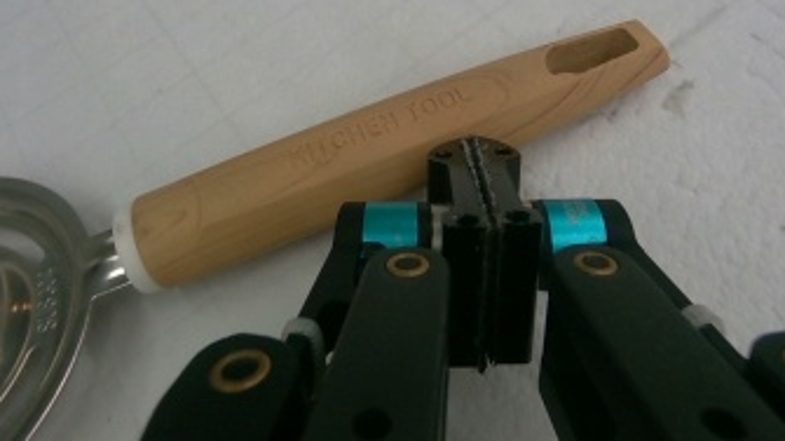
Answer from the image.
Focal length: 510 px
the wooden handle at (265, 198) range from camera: 10.4 cm
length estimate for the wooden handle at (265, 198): 11.9 cm
